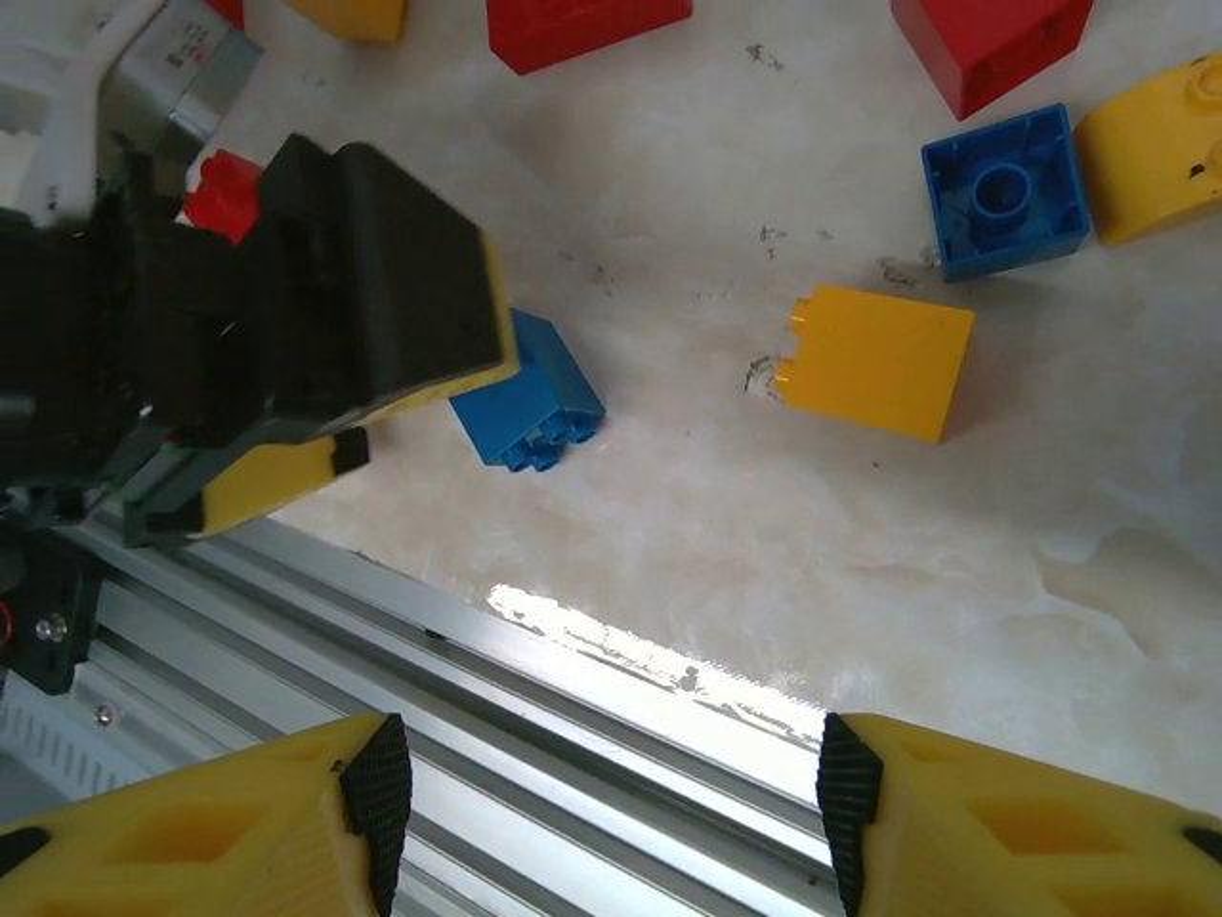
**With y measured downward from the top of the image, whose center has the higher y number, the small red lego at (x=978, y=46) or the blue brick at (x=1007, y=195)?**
the blue brick

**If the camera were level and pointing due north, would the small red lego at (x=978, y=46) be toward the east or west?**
east

